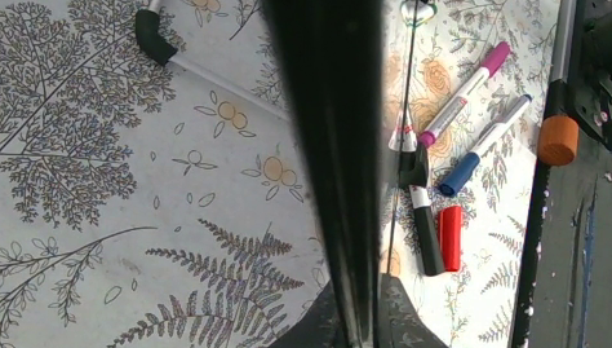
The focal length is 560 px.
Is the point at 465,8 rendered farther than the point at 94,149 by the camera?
Yes

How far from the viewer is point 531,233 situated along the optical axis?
1.304ft

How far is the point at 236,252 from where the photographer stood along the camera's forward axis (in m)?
0.265

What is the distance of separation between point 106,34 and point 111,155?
0.187ft

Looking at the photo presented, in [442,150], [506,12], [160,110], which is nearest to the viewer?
[160,110]

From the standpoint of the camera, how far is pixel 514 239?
0.382 meters

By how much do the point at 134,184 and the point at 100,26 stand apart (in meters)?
0.073

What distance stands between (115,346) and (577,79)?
43.3 cm

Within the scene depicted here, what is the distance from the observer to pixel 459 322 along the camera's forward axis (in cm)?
32.9

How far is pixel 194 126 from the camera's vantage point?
0.273m

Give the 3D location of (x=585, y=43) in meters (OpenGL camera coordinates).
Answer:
(0.264, 0.124, -0.504)

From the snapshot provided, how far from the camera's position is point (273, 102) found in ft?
0.992

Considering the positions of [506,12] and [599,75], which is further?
[599,75]

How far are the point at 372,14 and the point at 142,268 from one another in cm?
21.5

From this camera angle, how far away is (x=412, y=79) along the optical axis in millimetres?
371

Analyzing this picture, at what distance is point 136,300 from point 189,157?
0.229 ft

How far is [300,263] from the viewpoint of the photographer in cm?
28.2

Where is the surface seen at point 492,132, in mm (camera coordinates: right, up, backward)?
(134, 30, -389)

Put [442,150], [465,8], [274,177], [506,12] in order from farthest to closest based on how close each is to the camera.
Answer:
1. [506,12]
2. [465,8]
3. [442,150]
4. [274,177]

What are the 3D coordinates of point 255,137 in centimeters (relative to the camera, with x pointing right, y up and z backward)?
(-2.5, 1.8, -28.9)

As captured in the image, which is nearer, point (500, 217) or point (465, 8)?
point (500, 217)

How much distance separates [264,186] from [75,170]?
0.086 metres

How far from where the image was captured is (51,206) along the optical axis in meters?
0.229
